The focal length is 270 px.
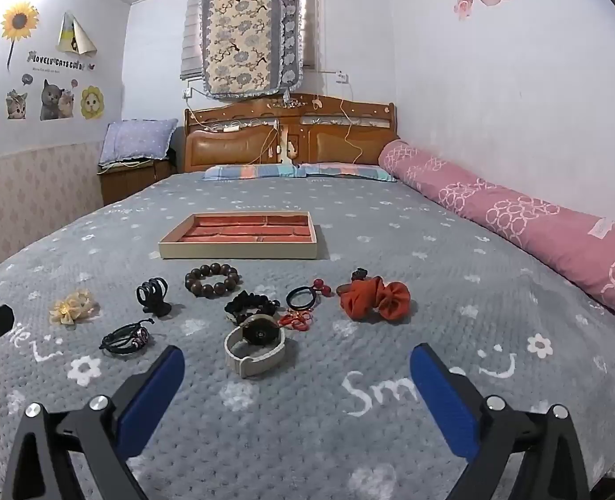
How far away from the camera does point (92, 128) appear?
157.9 cm

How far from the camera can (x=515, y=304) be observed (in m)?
0.36

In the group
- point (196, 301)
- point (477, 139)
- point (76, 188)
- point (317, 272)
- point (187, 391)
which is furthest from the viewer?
point (76, 188)

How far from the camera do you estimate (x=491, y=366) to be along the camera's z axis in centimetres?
25.0

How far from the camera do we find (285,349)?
0.30m

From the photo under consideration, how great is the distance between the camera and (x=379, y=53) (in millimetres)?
1904

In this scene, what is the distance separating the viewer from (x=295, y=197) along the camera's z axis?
1.14 m

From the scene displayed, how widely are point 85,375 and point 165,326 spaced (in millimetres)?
134

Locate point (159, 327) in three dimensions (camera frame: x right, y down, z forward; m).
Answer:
(-0.198, 0.102, 0.318)

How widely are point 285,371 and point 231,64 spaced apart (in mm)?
2377

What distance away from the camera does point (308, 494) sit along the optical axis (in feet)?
0.45

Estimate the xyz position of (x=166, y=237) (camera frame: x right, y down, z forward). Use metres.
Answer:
(-0.312, -0.031, 0.552)

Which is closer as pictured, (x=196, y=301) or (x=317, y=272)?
(x=196, y=301)

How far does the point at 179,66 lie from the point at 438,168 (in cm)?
229.3

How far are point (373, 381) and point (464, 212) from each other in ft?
3.02

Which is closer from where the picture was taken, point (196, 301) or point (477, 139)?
point (196, 301)

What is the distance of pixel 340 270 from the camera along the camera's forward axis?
19.58 inches
